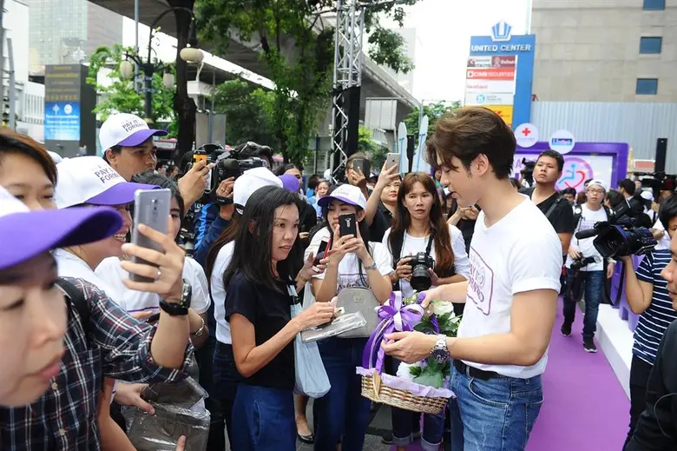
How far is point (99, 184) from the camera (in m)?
1.39
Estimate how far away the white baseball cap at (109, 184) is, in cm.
146.0
